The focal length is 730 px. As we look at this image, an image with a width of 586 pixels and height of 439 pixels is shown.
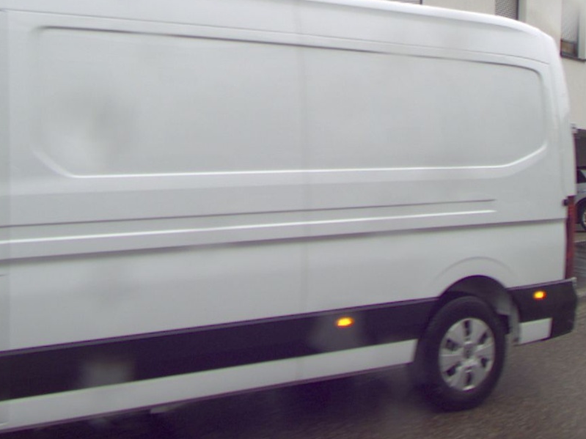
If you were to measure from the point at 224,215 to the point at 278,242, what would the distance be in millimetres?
353

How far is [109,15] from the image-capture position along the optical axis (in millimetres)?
3432

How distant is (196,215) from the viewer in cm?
363

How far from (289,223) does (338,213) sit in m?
0.32

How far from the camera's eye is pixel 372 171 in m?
4.15

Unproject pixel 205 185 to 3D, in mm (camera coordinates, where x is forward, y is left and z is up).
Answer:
(3671, 444, 164)

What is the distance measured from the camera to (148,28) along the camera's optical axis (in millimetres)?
3533

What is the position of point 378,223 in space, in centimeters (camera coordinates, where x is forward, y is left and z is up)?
(418, -48, -2)

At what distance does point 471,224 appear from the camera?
4.54 metres

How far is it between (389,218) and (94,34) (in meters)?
1.89

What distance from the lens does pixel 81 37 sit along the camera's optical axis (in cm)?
341

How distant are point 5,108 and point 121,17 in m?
0.70

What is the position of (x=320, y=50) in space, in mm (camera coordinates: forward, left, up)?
(4036, -150, 910)

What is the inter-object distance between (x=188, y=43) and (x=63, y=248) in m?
1.17

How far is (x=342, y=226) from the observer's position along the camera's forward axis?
4.06 metres

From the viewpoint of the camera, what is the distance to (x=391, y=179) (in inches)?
167

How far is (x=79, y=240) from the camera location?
132 inches
